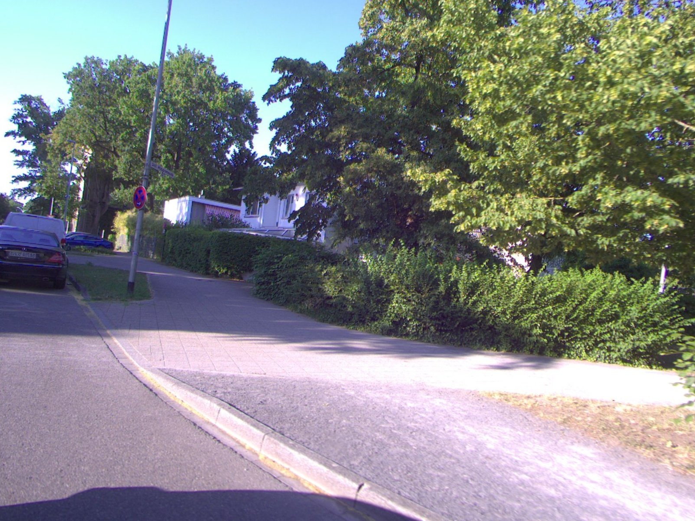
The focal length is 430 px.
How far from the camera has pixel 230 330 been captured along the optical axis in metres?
8.58

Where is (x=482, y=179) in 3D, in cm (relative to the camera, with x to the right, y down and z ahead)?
(180, -104, 564)

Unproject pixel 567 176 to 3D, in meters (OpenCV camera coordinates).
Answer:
(2.14, -0.78, 4.07)

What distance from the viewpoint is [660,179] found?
414cm

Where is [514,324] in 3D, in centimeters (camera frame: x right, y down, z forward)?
(393, 146, 986)

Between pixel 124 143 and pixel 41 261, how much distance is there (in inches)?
1766

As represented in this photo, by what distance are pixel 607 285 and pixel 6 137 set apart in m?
89.4

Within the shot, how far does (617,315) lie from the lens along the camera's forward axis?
391 inches

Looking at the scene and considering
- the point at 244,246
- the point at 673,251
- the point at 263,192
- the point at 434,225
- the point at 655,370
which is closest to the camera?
the point at 673,251

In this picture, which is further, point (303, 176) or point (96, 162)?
point (96, 162)

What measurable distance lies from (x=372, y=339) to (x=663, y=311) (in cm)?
696

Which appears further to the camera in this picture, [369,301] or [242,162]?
[242,162]

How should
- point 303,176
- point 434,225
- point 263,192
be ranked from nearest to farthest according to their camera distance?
point 434,225 → point 303,176 → point 263,192

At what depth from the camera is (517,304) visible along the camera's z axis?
9902 mm

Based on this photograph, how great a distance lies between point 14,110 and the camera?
7231 cm

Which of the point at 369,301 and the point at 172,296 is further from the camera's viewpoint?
the point at 172,296

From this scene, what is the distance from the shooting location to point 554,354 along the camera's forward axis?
9.50 m

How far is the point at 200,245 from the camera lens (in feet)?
79.2

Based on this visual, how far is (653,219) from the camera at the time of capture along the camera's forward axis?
3.69 metres

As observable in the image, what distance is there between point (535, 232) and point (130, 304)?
9.41 m

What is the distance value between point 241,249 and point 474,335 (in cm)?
1465

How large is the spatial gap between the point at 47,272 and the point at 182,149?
54.1 metres

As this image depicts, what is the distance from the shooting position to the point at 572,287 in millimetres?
10058
